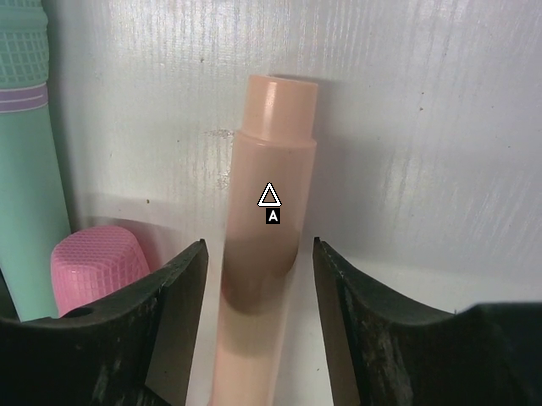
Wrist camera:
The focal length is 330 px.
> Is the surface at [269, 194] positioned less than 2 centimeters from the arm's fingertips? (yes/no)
no
